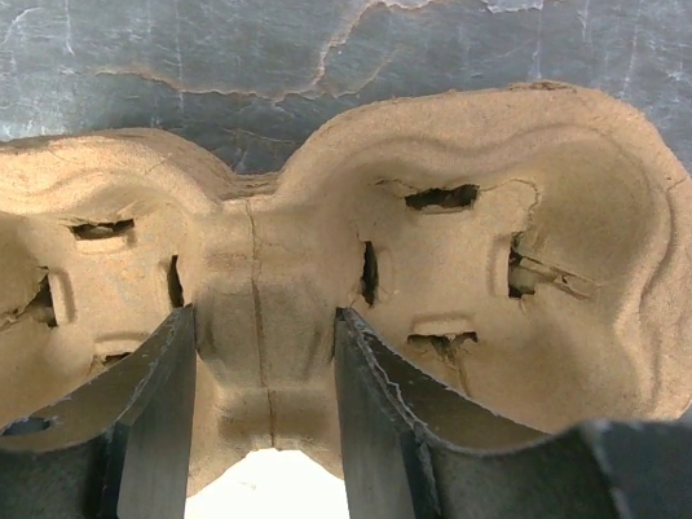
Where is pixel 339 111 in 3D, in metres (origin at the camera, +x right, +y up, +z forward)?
(-0.003, 0.054, 0.208)

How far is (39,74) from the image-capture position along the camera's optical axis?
193 millimetres

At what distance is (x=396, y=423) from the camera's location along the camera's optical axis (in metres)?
0.074

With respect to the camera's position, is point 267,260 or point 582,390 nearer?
point 267,260

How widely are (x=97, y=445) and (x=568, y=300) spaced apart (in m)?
0.139

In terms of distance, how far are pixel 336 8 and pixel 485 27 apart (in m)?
0.053

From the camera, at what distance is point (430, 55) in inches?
8.11

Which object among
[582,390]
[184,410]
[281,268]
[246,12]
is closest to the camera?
[184,410]

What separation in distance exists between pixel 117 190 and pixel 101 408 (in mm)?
77

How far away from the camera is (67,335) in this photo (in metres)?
0.180

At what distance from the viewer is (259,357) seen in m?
0.145

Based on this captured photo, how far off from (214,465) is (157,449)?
74mm

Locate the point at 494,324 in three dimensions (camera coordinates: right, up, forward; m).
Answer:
(0.046, -0.020, 0.182)

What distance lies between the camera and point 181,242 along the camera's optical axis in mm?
166

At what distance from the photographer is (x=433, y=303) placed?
0.596ft

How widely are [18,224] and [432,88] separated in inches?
5.88

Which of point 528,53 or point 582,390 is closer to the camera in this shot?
point 582,390

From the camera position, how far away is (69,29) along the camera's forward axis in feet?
0.622

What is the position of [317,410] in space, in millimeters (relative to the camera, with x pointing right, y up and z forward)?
(-8, -41, 151)

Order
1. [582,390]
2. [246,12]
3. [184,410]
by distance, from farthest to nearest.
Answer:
[246,12] > [582,390] > [184,410]

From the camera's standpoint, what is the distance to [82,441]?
2.29 inches

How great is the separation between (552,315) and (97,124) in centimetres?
16.9

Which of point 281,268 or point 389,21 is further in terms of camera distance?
point 389,21
